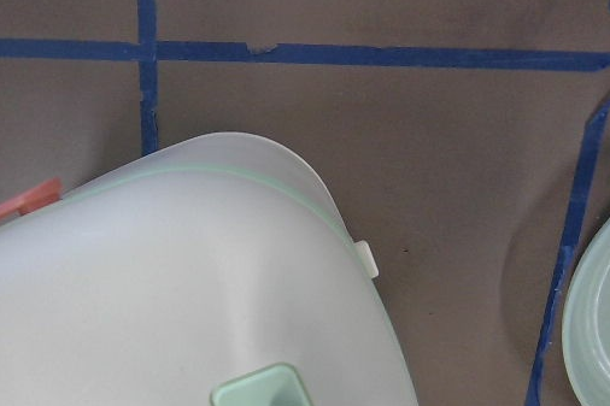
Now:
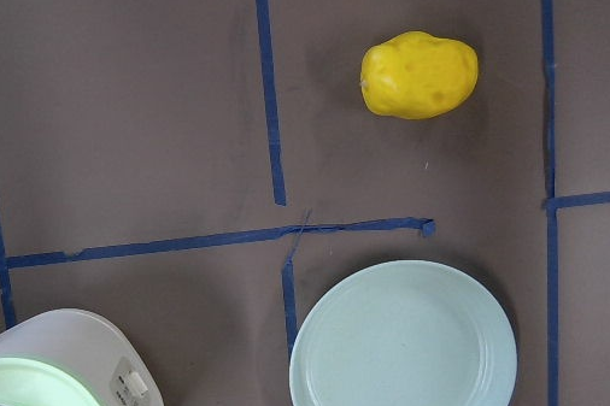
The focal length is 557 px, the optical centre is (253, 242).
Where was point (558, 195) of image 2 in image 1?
out of view
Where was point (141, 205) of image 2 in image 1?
out of view
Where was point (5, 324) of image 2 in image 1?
[141, 147]
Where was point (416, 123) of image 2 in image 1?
out of view
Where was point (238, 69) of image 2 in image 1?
out of view
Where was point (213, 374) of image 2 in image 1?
[435, 271]
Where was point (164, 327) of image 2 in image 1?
[377, 188]
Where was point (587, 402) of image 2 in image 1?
out of view
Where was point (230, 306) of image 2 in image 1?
[488, 172]
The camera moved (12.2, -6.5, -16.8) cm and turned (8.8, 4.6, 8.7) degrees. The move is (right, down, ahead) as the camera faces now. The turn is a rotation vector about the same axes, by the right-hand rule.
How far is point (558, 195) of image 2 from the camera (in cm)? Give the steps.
Match in image 1: out of view, so can't triangulate
Depth ≈ 48.9 cm
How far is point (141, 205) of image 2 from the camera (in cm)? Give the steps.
Match in image 1: out of view, so can't triangulate
Depth ≈ 47.6 cm
